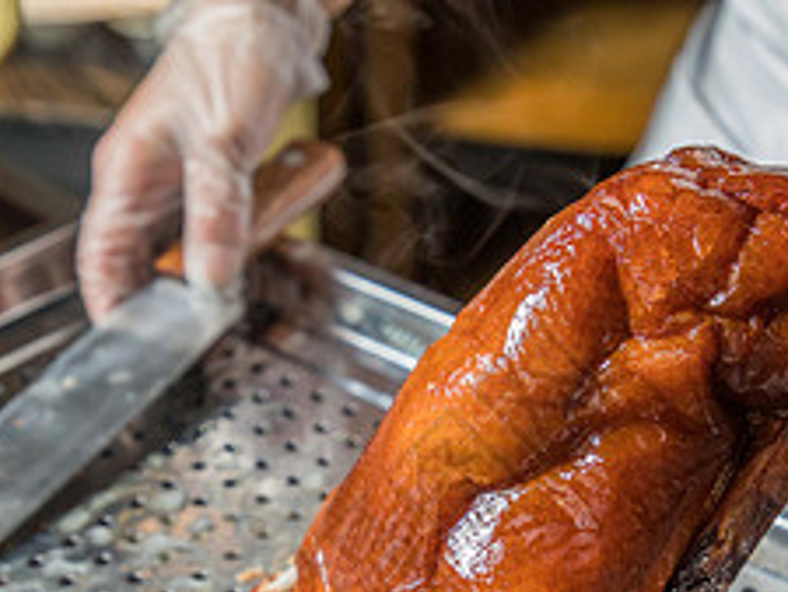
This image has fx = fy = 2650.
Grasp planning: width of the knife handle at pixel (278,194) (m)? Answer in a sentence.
The knife handle at pixel (278,194) measures 0.03 m across.
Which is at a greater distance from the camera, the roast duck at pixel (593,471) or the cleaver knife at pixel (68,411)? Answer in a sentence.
Of the roast duck at pixel (593,471) and the cleaver knife at pixel (68,411), the more distant from the viewpoint is the cleaver knife.
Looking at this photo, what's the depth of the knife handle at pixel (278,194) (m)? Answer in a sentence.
Relative to the camera, the knife handle at pixel (278,194) sits at a depth of 1.29 m.
